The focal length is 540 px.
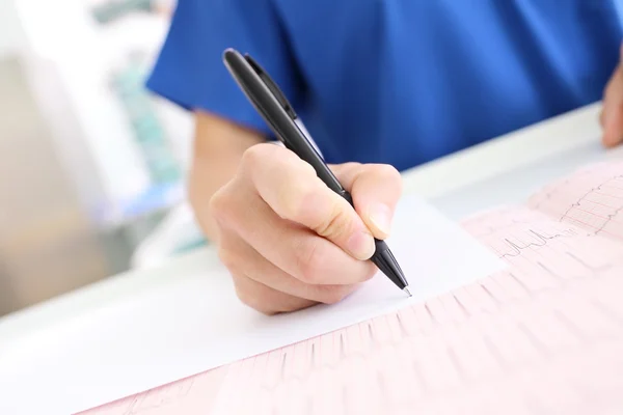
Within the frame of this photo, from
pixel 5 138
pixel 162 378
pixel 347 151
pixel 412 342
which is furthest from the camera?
pixel 5 138

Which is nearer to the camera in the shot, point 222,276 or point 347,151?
point 222,276

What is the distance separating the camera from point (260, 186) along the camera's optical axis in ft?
0.80

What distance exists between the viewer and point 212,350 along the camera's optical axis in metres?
0.26

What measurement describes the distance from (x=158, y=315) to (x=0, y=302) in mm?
945

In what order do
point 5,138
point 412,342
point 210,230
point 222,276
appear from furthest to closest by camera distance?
1. point 5,138
2. point 210,230
3. point 222,276
4. point 412,342

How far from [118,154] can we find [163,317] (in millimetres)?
1159

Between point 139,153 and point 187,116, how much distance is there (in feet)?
0.58

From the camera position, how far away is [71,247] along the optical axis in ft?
4.02

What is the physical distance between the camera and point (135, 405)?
232mm

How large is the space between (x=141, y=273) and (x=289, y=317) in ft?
0.60

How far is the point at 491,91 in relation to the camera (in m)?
0.48

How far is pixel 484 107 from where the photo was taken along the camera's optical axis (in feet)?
1.59

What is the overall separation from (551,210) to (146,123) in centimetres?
132

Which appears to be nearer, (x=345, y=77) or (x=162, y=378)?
(x=162, y=378)

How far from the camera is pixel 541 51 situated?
0.48m

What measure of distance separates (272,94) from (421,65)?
0.84 ft

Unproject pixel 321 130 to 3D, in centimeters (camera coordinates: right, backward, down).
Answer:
(1, -56, -8)

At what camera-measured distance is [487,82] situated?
48cm

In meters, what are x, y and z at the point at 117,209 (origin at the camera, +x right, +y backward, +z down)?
(-0.47, -1.33, 0.00)

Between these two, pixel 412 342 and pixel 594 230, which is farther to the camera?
pixel 594 230

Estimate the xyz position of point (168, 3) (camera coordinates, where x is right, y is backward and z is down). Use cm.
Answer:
(-37, -141, -53)

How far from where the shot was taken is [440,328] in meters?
0.21
